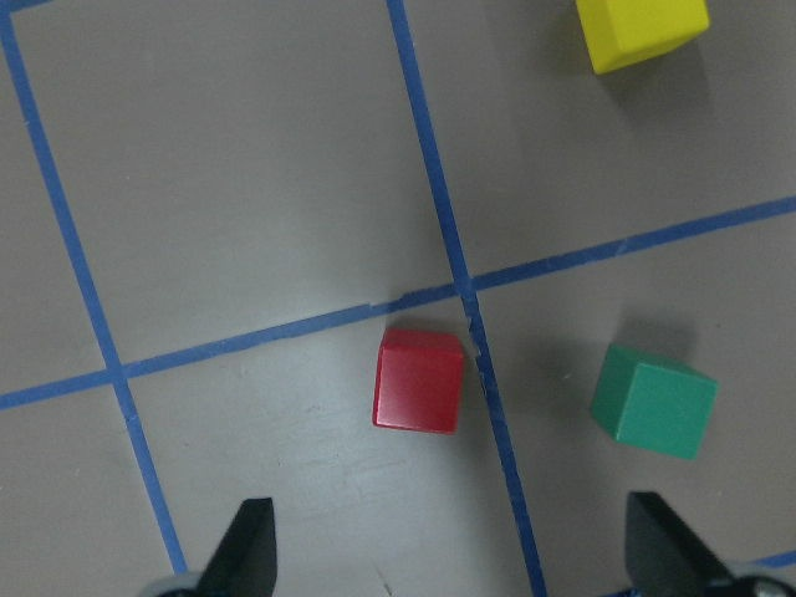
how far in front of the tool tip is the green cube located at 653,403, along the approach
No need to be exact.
17 cm
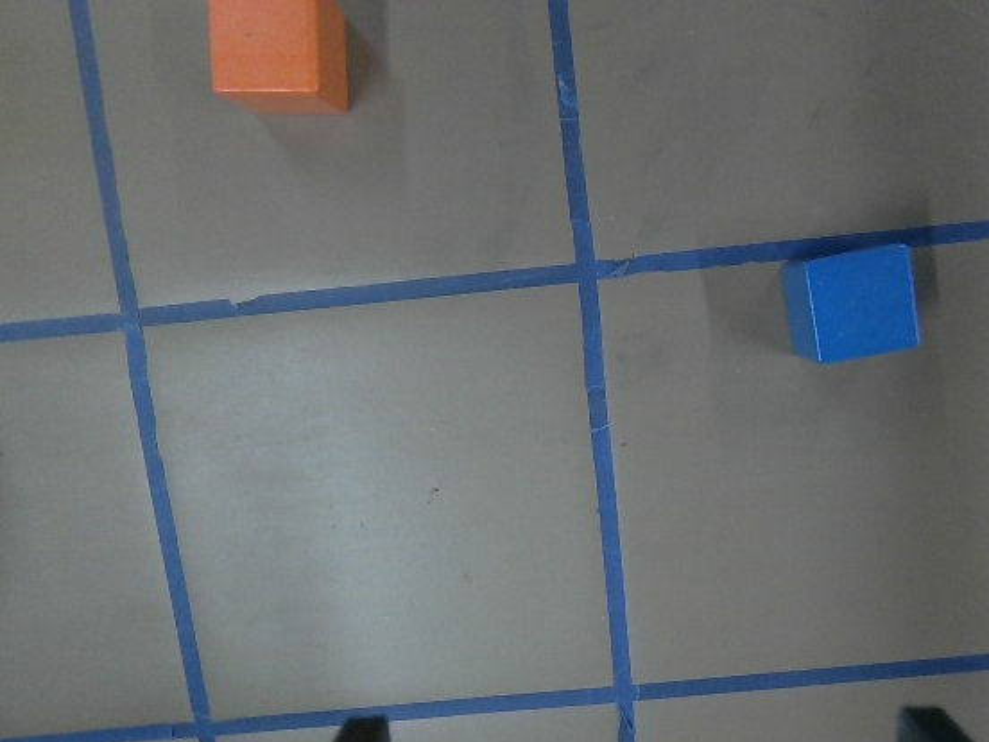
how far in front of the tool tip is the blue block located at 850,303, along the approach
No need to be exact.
24 cm
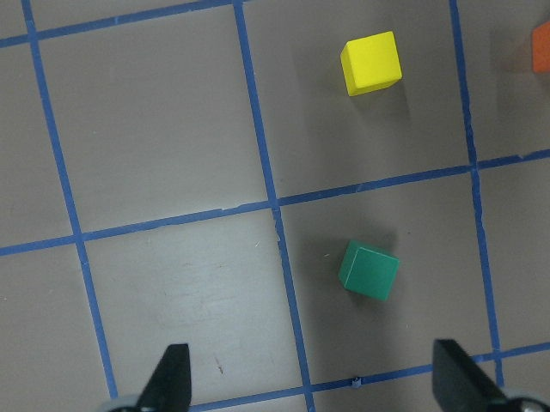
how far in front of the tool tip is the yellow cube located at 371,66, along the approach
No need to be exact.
27 cm
